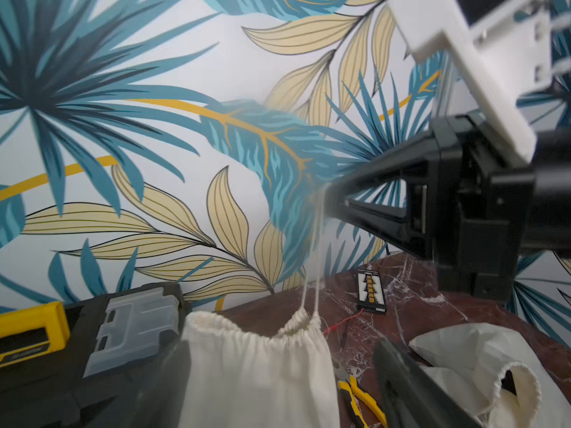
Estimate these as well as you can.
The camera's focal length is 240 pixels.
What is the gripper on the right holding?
It is holding the pale drawstring of a cream cloth bag.
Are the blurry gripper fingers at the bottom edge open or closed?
They are open, with a wide gap between them.
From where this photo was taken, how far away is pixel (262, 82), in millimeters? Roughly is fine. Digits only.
486
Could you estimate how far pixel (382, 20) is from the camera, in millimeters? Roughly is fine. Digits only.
563
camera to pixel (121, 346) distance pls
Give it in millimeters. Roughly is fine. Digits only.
307
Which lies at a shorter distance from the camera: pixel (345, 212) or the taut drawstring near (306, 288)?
pixel (345, 212)
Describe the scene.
A black robotic gripper reaches in from the right and pulls up the cord of a cream cloth bag, with another cream bag lying nearby. A black toolbox with a clear-lidded compartment, yellow-handled pliers and a small black case sit on a dark reddish marbled surface. The wall behind has a pattern of blue and yellow leaves.
